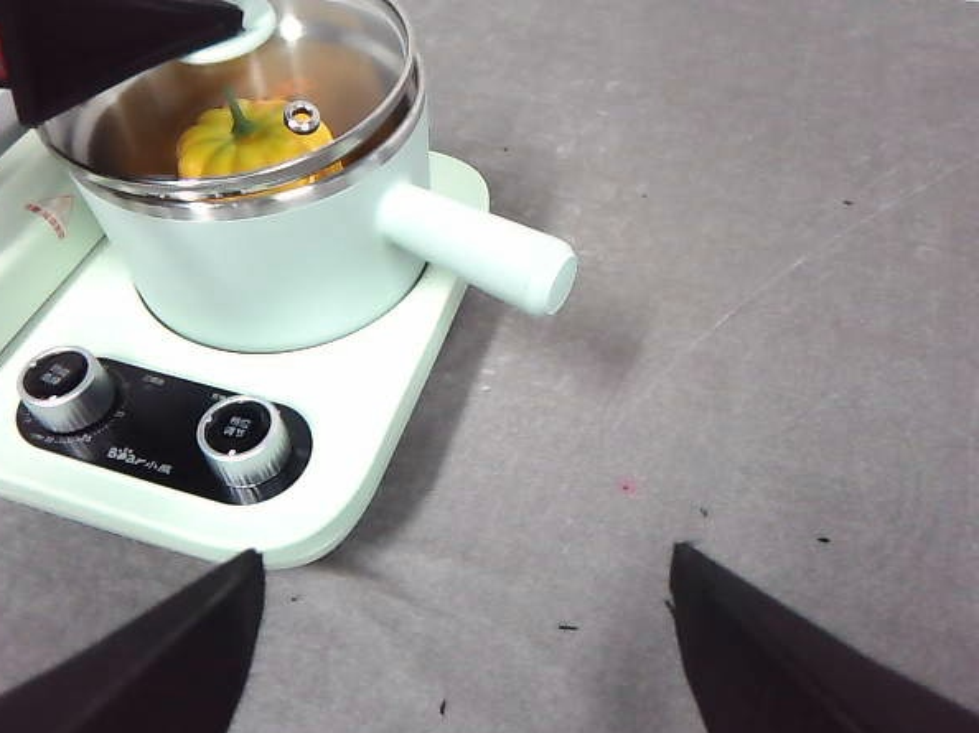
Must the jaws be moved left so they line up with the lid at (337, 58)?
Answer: yes
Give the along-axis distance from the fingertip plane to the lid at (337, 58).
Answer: 29.7 centimetres along the approach axis.
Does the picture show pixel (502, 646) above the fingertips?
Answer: No.
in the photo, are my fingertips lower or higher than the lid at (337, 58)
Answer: In the photo, the fingertips appear lower than the lid at (337, 58).
